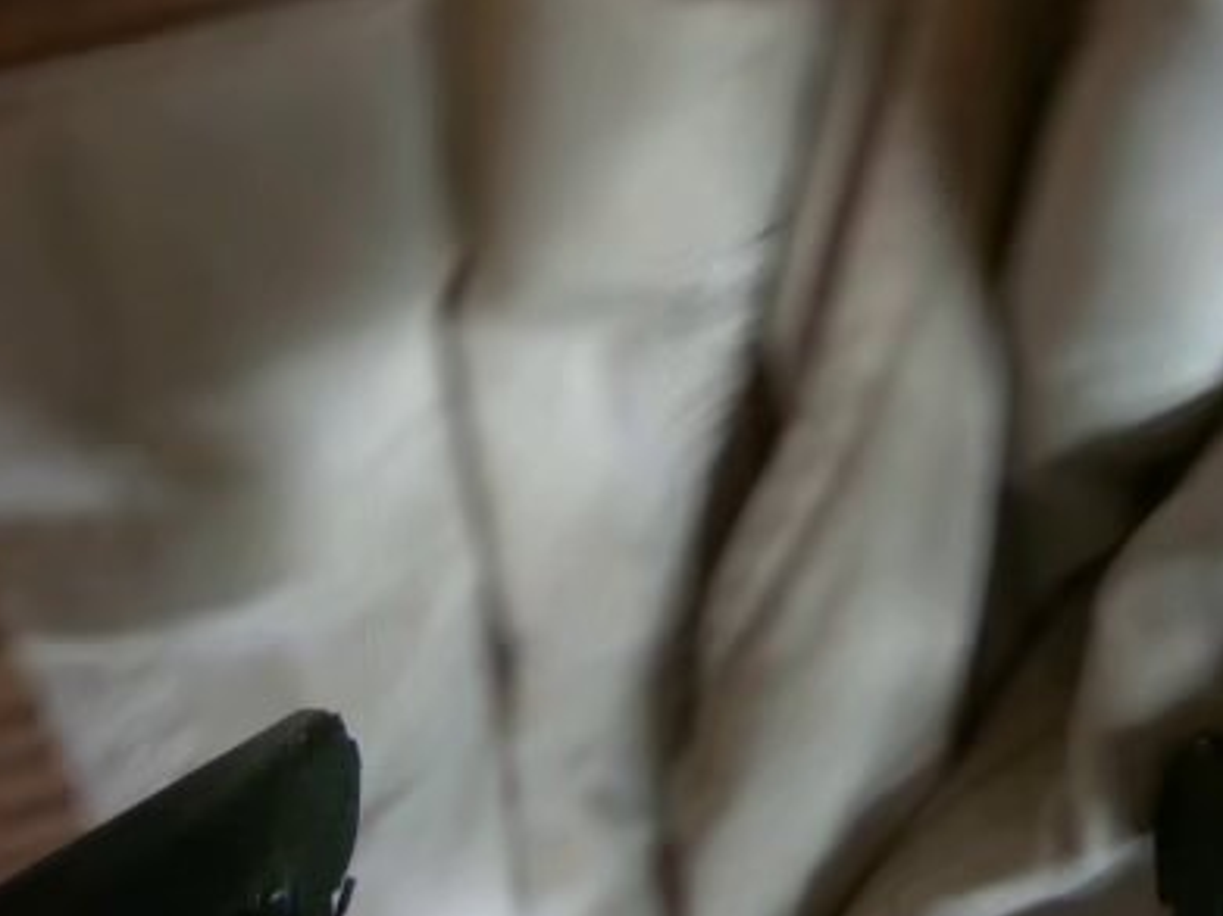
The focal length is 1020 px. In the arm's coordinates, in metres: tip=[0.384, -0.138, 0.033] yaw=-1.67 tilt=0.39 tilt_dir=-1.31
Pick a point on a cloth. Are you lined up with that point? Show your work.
Cloth: pixel (473, 401)
Where the gripper would land: (657, 599)
Gap right in the picture ~ -0.020 m
Gap up in the picture ~ 0.026 m
Picture right, in the arm's axes = (cos(yaw), sin(yaw)) = (cos(-1.67), sin(-1.67)) = (-0.099, -0.995)
Picture up, in the arm's axes = (-sin(yaw), cos(yaw)) = (0.995, -0.099)
Move = gap right * picture right + gap up * picture up = -0.020 * (-0.099, -0.995) + 0.026 * (0.995, -0.099) = (0.028, 0.017) m
Goal = tip + move = (0.384, -0.138) + (0.028, 0.017) = (0.412, -0.121) m
Distance to move = sqrt(0.028**2 + 0.017**2) = 0.033 m
Lined up (within 0.02 m)? 0.033 >= 0.02, so no
